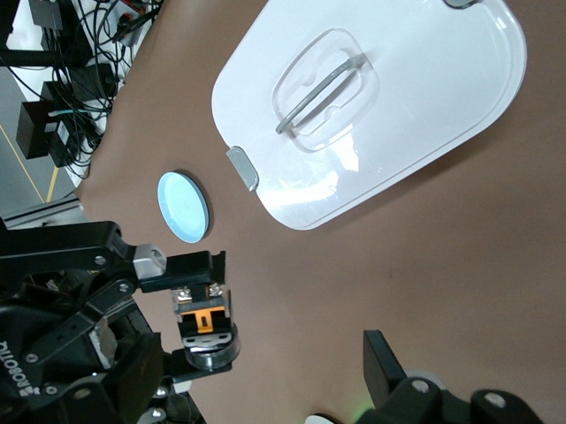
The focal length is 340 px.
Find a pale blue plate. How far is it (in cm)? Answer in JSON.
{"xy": [183, 208], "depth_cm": 86.5}
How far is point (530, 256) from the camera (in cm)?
43.3
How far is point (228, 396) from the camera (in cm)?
108.3
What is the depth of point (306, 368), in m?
0.791
